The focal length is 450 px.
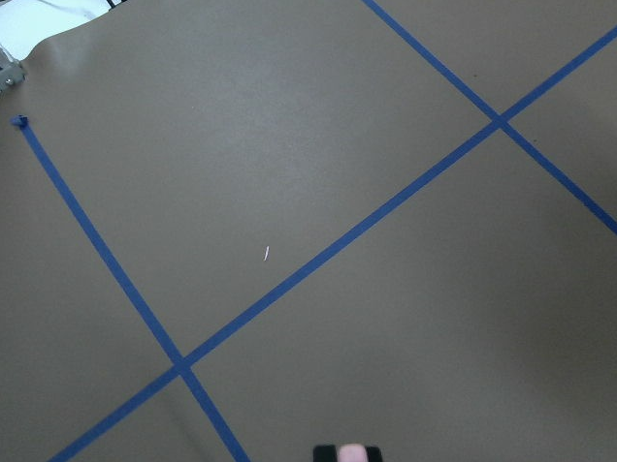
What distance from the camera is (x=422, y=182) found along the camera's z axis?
1.457 ft

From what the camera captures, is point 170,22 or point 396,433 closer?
point 396,433

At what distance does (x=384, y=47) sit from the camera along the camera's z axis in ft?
1.639

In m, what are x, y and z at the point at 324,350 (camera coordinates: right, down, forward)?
(0.014, 0.105, 0.396)

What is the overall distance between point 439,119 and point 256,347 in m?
0.294

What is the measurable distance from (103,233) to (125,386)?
0.149 metres

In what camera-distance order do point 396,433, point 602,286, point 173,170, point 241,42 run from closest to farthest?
1. point 396,433
2. point 602,286
3. point 173,170
4. point 241,42

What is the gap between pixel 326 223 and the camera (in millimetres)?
435

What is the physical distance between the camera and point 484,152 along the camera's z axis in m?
0.451

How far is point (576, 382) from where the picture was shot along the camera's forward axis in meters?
0.377

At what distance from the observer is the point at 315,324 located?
1.322 ft

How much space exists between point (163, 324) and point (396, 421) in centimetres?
22.1

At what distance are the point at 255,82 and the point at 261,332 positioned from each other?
0.888ft

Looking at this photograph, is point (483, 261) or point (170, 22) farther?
point (170, 22)

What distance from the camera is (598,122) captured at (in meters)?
0.456

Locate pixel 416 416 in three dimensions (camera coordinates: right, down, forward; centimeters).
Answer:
(9.0, 15.5, 37.4)

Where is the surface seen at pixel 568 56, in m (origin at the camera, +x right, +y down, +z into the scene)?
(0.283, -0.190, 0.484)

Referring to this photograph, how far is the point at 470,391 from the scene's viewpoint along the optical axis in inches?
14.89

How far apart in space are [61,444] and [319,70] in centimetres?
43.7

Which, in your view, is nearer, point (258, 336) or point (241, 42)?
point (258, 336)

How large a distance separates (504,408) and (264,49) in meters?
0.434

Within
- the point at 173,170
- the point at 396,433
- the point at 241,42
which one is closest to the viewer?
the point at 396,433

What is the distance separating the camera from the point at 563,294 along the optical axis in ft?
1.315
